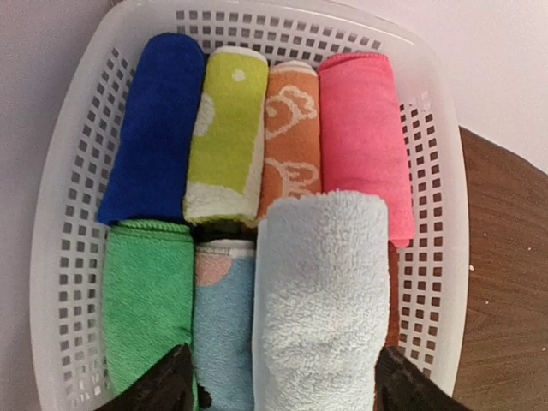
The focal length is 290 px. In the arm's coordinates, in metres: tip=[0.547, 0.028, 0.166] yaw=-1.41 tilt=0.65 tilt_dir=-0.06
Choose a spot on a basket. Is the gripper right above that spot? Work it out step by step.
Basket: pixel (305, 30)
Going straight down, the gripper lands at: (271, 340)
Error right in the picture: about 0.024 m
Error up in the picture: about 0.212 m
Picture right, in the arm's axes = (cos(yaw), sin(yaw)) = (cos(-1.41), sin(-1.41)) = (0.160, -0.987)
Picture up, in the arm's axes = (-sin(yaw), cos(yaw)) = (0.987, 0.160)
Move = error right * picture right + error up * picture up = 0.024 * (0.160, -0.987) + 0.212 * (0.987, 0.160) = (0.213, 0.010) m
Goal = tip + move = (0.547, 0.028) + (0.213, 0.010) = (0.760, 0.038) m
Distance to move = sqrt(0.213^2 + 0.010^2) = 0.213 m
Lined up (within 0.02 m)? 0.213 >= 0.02, so no
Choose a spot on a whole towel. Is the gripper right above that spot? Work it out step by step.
Whole towel: pixel (147, 183)
Going straight down, the gripper lands at: (271, 340)
Error right in the picture: about -0.075 m
Error up in the picture: about 0.084 m
Picture right, in the arm's axes = (cos(yaw), sin(yaw)) = (cos(-1.41), sin(-1.41)) = (0.160, -0.987)
Picture up, in the arm's axes = (-sin(yaw), cos(yaw)) = (0.987, 0.160)
Move = error right * picture right + error up * picture up = -0.075 * (0.160, -0.987) + 0.084 * (0.987, 0.160) = (0.071, 0.087) m
Goal = tip + move = (0.547, 0.028) + (0.071, 0.087) = (0.618, 0.115) m
Distance to move = sqrt(0.071^2 + 0.087^2) = 0.112 m
Lined up (within 0.02 m)? 0.112 >= 0.02, so no
